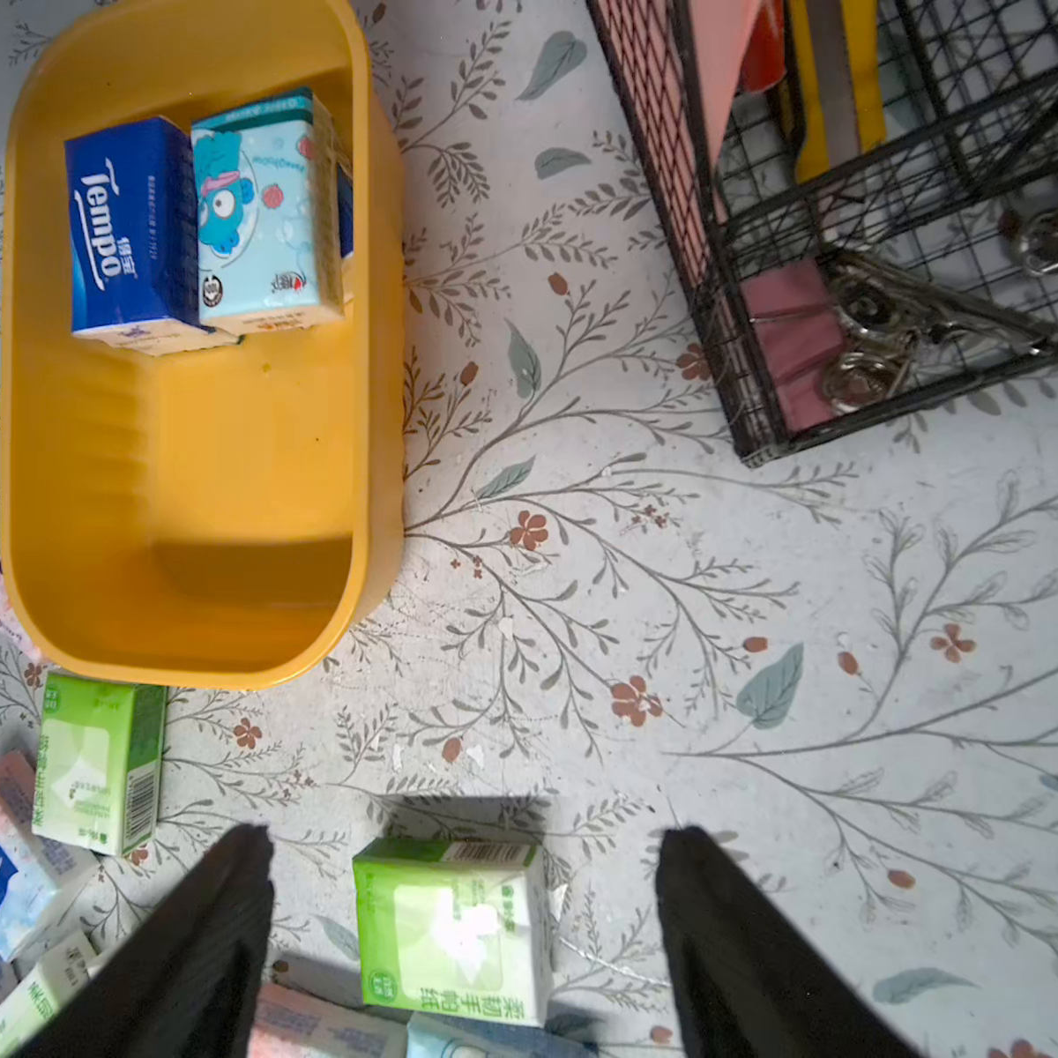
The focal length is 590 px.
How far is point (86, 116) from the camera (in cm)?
25.5
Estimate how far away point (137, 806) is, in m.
0.281
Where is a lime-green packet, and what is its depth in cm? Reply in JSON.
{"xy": [447, 925], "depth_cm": 22.7}
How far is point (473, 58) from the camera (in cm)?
26.4
